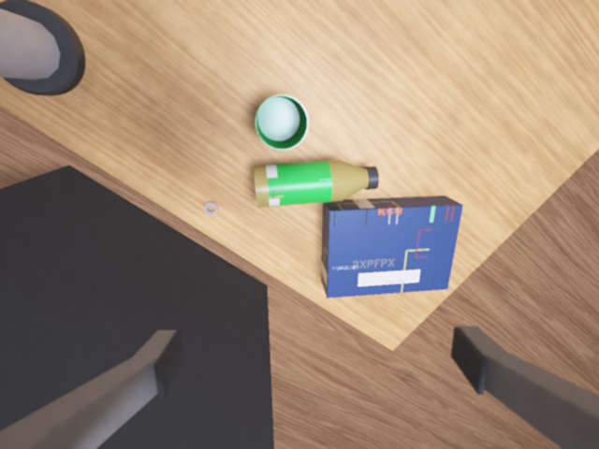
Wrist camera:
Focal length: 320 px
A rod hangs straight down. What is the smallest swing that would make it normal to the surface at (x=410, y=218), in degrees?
About 0°.
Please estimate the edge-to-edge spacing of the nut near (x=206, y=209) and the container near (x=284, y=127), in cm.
About 10.9 centimeters.
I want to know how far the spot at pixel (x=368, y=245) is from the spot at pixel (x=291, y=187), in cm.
About 13.3 centimeters.
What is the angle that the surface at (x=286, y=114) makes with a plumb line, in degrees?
About 90°.
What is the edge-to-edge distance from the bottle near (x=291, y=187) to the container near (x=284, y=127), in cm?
About 2.4 centimeters.
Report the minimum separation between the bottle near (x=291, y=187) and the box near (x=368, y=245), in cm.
About 0.7 centimeters.
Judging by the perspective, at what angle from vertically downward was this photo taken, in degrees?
About 22°.
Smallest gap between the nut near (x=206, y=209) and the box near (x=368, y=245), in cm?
About 14.4 centimeters.
